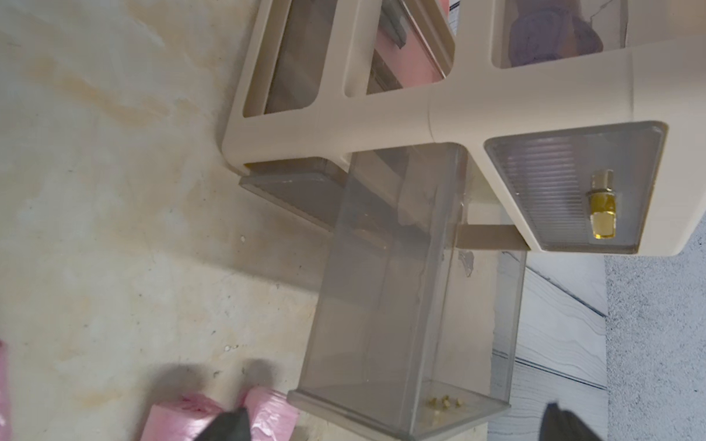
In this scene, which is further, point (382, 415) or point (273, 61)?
point (273, 61)

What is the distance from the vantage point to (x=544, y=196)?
0.669ft

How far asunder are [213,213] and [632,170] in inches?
8.72

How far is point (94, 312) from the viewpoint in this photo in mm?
193

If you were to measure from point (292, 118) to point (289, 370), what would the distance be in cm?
18.2

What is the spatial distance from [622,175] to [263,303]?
0.742 feet

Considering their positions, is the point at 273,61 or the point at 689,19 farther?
the point at 273,61

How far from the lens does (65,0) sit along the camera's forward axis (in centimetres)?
17.9

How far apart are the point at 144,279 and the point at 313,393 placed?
104mm

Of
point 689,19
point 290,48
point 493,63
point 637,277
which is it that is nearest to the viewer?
point 689,19

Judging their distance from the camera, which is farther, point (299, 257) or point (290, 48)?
point (299, 257)

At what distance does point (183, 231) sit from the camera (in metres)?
0.229

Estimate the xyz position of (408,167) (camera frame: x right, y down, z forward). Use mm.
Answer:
(27, -23, 181)

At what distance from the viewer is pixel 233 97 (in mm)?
255

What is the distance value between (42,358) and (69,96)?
4.15 inches

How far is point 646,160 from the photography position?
0.148 meters

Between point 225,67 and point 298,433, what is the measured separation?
0.830ft

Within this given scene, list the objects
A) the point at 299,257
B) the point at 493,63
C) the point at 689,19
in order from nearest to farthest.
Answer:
the point at 689,19 → the point at 493,63 → the point at 299,257

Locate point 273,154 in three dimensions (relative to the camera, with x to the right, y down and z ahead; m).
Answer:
(-0.043, -0.035, 0.221)

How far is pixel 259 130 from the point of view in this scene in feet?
0.735

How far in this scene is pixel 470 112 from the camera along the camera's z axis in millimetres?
153

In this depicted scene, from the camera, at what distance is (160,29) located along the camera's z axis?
21.4cm

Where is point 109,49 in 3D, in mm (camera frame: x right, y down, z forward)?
(-116, -78, 195)
